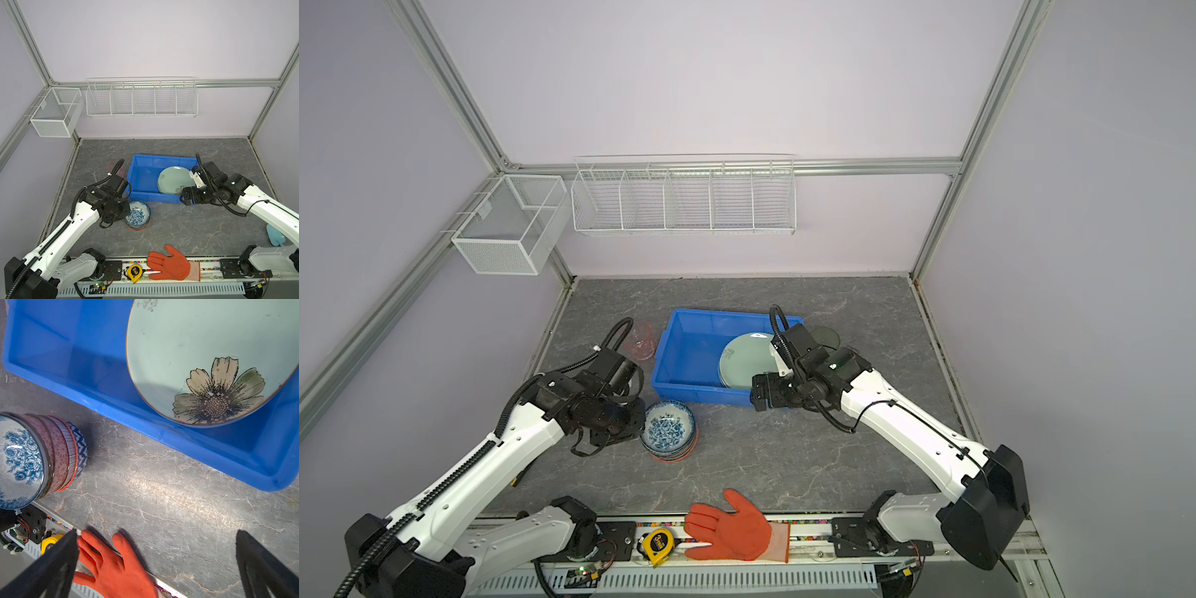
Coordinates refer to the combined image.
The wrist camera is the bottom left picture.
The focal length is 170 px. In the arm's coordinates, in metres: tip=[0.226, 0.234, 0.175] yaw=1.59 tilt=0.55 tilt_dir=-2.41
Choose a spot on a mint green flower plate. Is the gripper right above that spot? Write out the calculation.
Mint green flower plate: at (213, 351)
Going straight down, the gripper lands at: (196, 474)
Offset right in the image ≈ 0.023 m
Offset up in the image ≈ 0.145 m
Image right, in the arm's axes = (cos(yaw), sin(yaw)) = (cos(1.59), sin(1.59)) = (-0.019, 1.000)
Image up, in the arm's axes = (-sin(yaw), cos(yaw)) = (-1.000, -0.019)
Move = offset right · image right + offset up · image up = 0.023 · (-0.019, 1.000) + 0.145 · (-1.000, -0.019) = (-0.145, 0.020) m
Target = tip + move = (0.226, 0.234) + (-0.145, 0.020) = (0.081, 0.254) m
Length of the move = √((-0.145)² + 0.020²) = 0.146 m
Lined up (within 0.02 m)? 0.146 ≥ 0.02, so no
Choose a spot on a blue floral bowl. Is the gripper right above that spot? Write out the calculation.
Blue floral bowl: at (6, 457)
Going straight down, the gripper lands at: (196, 474)
Offset right in the image ≈ -0.263 m
Offset up in the image ≈ 0.023 m
Image right, in the arm's axes = (cos(yaw), sin(yaw)) = (cos(1.59), sin(1.59)) = (-0.019, 1.000)
Image up, in the arm's axes = (-sin(yaw), cos(yaw)) = (-1.000, -0.019)
Move = offset right · image right + offset up · image up = -0.263 · (-0.019, 1.000) + 0.023 · (-1.000, -0.019) = (-0.018, -0.263) m
Target = tip + move = (0.226, 0.234) + (-0.018, -0.263) = (0.208, -0.029) m
Length of the move = √((-0.018)² + (-0.263)²) = 0.264 m
Lined up (within 0.02 m)? 0.264 ≥ 0.02, so no
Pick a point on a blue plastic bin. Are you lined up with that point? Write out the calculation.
Blue plastic bin: at (69, 351)
Going straight down, the gripper lands at: (196, 474)
Offset right in the image ≈ -0.224 m
Offset up in the image ≈ 0.194 m
Image right, in the arm's axes = (cos(yaw), sin(yaw)) = (cos(1.59), sin(1.59)) = (-0.019, 1.000)
Image up, in the arm's axes = (-sin(yaw), cos(yaw)) = (-1.000, -0.019)
Move = offset right · image right + offset up · image up = -0.224 · (-0.019, 1.000) + 0.194 · (-1.000, -0.019) = (-0.190, -0.228) m
Target = tip + move = (0.226, 0.234) + (-0.190, -0.228) = (0.036, 0.006) m
Length of the move = √((-0.190)² + (-0.228)²) = 0.297 m
Lined up (within 0.02 m)? 0.297 ≥ 0.02, so no
